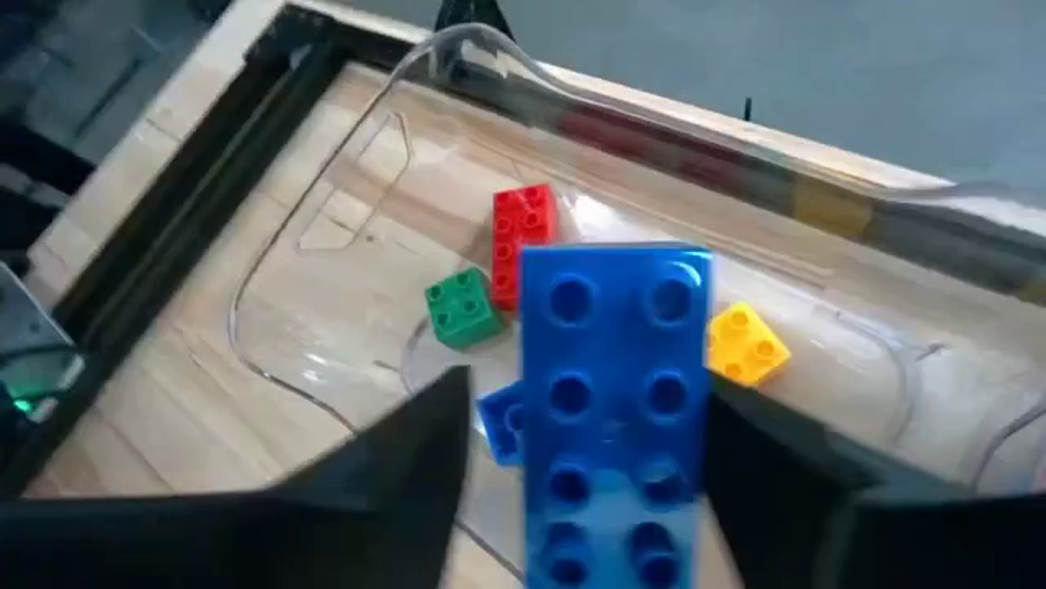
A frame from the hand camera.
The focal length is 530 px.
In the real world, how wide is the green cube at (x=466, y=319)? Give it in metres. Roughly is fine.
0.03 m
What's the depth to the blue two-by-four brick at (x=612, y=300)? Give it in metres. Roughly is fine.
0.09 m
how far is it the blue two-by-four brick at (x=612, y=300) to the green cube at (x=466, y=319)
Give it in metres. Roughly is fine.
0.20 m
